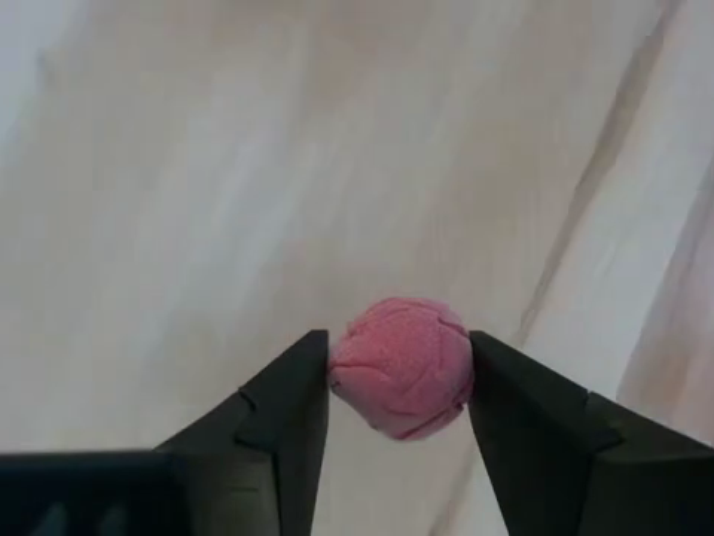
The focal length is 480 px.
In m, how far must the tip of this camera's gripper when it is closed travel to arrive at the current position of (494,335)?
0.083

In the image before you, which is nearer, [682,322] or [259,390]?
[259,390]

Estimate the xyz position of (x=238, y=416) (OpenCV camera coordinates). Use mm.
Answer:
(-16, 20, 66)

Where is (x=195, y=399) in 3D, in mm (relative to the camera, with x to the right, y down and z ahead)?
(-56, 46, 166)

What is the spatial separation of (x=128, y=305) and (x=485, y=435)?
12.8 cm

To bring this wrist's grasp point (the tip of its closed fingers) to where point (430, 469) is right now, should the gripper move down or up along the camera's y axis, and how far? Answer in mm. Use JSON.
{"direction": "down", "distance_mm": 54}

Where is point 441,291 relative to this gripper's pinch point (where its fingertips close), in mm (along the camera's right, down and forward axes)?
(21, -11, 70)

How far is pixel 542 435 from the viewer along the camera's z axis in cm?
6.9

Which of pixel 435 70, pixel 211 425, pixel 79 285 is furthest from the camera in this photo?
pixel 435 70

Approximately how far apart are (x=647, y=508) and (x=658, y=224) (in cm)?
17.6

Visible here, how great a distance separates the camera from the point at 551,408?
0.223 ft

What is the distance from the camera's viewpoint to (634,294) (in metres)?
0.189

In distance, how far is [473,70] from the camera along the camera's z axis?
18.6cm

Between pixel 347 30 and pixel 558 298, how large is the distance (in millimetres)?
130

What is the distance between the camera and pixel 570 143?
0.189 m

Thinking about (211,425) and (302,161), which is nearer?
(211,425)

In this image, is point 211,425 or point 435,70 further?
point 435,70

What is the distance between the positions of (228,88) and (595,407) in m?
0.157

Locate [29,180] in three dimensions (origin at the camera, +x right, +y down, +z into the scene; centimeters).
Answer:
(-11.2, -3.0, 16.3)

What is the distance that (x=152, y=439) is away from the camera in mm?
164

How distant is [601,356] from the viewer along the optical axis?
0.186 meters

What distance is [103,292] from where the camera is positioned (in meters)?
0.164

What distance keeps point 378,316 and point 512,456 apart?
0.118 ft

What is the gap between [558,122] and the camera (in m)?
0.189

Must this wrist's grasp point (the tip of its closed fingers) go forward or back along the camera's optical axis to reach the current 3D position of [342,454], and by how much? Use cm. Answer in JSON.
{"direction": "forward", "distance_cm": 6.2}

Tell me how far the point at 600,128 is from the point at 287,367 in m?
0.169

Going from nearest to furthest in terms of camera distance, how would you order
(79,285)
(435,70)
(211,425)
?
(211,425) < (79,285) < (435,70)
